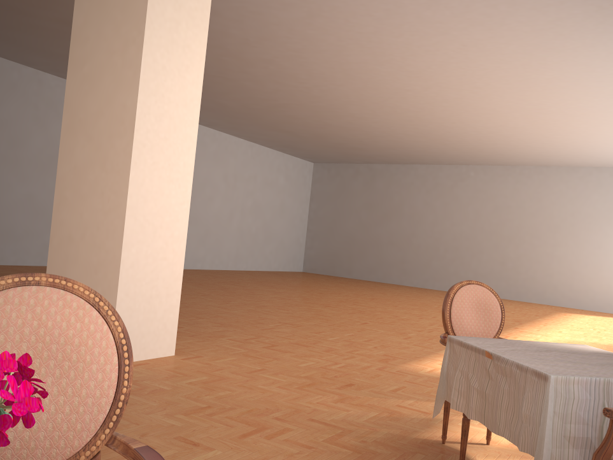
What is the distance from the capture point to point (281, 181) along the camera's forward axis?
1908 cm

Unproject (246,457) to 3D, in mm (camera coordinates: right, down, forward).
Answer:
(-286, 1087, 2676)

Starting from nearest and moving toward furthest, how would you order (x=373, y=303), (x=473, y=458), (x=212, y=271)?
(x=473, y=458), (x=373, y=303), (x=212, y=271)

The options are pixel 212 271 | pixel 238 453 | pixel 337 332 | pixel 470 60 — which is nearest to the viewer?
pixel 238 453

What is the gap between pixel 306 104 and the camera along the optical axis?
12098 mm

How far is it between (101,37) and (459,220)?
14.7m

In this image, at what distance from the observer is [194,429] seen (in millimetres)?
2988

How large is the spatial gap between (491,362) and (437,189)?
16313mm

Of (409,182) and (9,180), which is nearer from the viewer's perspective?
(9,180)

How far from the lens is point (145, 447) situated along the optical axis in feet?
3.68

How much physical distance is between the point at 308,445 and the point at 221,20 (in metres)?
6.51

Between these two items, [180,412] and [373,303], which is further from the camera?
[373,303]

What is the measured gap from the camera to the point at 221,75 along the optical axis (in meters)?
10.6

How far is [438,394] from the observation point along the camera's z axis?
2.69 m

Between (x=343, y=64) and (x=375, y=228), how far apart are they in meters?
10.5

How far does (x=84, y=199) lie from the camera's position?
446 cm

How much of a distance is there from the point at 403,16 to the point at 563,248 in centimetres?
1127

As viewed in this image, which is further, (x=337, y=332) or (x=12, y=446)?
(x=337, y=332)

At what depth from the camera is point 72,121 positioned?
461cm

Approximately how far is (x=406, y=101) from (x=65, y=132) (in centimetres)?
771

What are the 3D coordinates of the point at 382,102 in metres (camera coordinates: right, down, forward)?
(1.52, -2.54, 11.35)

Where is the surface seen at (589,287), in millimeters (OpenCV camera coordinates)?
(7851, 1601, 15611)

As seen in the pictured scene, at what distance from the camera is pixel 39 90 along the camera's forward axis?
38.2 ft
